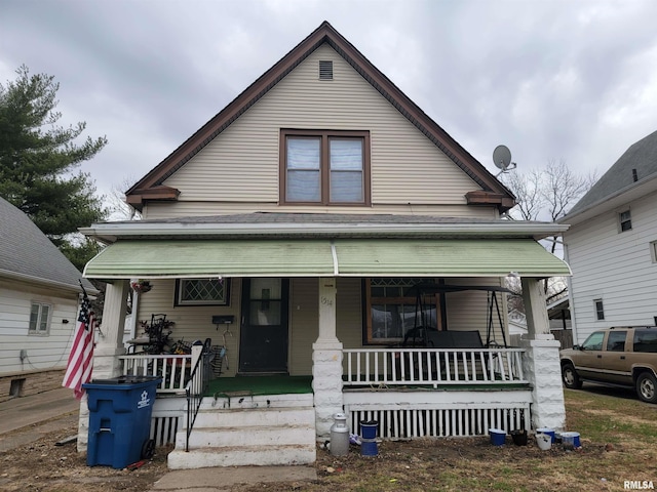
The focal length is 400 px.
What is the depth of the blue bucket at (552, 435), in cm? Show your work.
Opposite edges: (538, 428), (560, 443)
Real size ≈ 36.4 cm
Apparent size = √((560 - 538)² + (443 - 428)²) = 27 px
Depth = focal length · real size / apparent size = 400 · 36.4 / 27 = 539.3 cm
